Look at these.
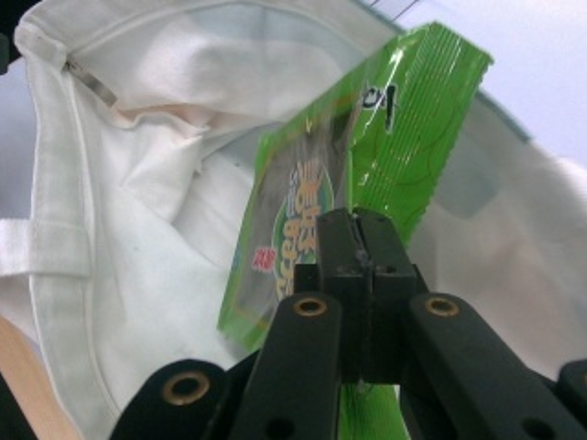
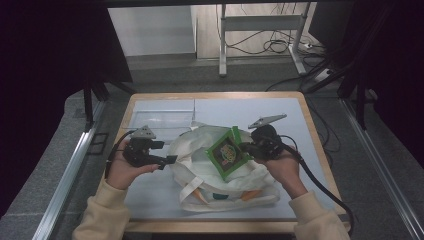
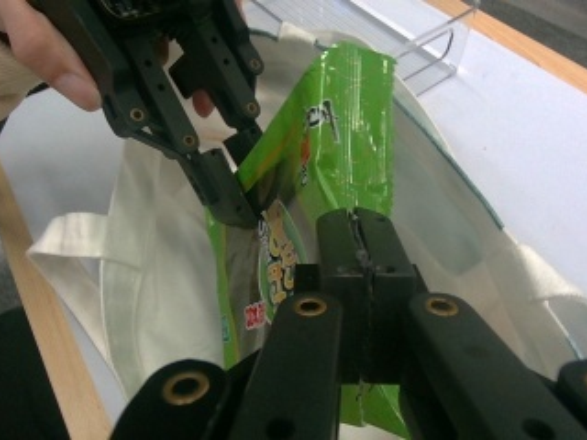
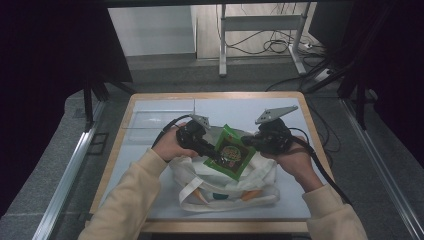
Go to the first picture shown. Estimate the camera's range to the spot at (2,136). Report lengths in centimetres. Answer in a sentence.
It's roughly 37.6 cm from the lens.

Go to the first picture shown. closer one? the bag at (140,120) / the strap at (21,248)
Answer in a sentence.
I'd say the strap.

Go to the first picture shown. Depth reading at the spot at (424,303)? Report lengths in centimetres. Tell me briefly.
About 7.1 cm.

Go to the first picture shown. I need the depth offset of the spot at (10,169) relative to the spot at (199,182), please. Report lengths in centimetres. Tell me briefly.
By about 5.2 cm.

